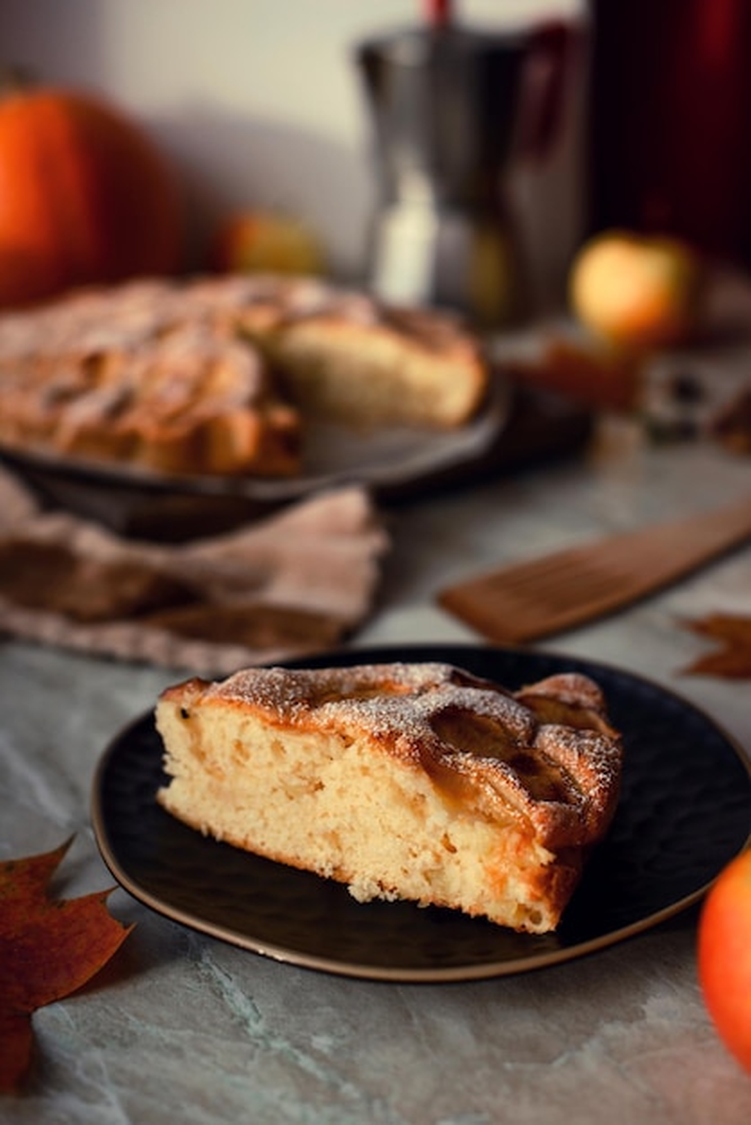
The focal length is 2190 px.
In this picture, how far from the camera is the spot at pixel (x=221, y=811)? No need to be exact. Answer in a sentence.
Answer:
The spot at pixel (x=221, y=811) has a depth from the camera of 740 mm.
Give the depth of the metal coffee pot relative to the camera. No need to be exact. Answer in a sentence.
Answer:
From where the picture was taken, the metal coffee pot is about 1193 mm away.
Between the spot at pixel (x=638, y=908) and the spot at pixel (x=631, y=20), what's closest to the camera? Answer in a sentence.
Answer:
Depth-wise, of the spot at pixel (x=638, y=908) and the spot at pixel (x=631, y=20), the nearer is the spot at pixel (x=638, y=908).
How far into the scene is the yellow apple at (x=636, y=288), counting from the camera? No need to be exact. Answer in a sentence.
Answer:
By my estimate, the yellow apple at (x=636, y=288) is 1207 mm from the camera.
